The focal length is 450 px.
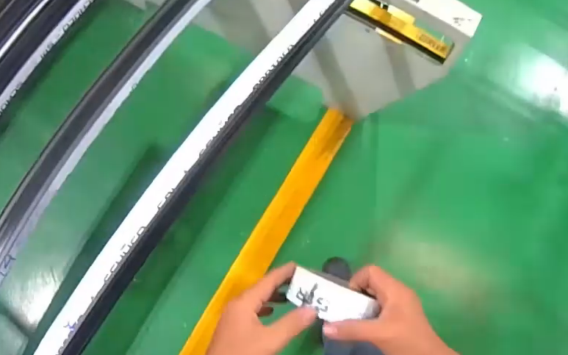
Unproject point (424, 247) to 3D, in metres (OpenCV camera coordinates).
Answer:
(0.470, 0.233, 1.458)

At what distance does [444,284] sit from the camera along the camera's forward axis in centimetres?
141.0

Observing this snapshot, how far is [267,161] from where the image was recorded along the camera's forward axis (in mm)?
1628

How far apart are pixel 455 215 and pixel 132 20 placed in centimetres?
146.5

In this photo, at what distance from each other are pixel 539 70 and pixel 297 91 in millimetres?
1244

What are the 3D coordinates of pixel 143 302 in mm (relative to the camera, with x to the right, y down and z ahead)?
(-493, 431, 1485)

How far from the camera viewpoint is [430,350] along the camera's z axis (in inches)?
17.19

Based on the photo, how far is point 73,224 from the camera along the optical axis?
1.761 m

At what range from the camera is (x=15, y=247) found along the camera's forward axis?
0.781m

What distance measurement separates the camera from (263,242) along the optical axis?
154.4 centimetres

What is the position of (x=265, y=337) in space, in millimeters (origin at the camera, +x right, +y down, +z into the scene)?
(-20, 169, 457)

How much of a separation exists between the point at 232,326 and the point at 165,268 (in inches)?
46.95

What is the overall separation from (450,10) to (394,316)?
32.04 inches

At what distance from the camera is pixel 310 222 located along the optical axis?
161.0 cm

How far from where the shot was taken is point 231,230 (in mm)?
1532

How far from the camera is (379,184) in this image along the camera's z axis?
1.634m
